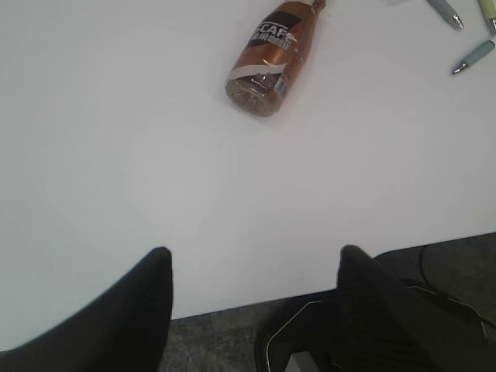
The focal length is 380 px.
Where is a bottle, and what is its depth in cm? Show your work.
Location: (264, 74)
Edges: (252, 36), (302, 65)
Size in pixels = √((302 − 252)² + (65 − 36)²) = 58 px
True size ≈ 5.5 cm
Distance from the camera = focal length × true size ÷ size in pixels = 380 × 5.5 ÷ 58 = 36.0 cm
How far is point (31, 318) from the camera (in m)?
0.34
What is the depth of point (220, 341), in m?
1.03
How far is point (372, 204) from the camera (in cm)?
37.5
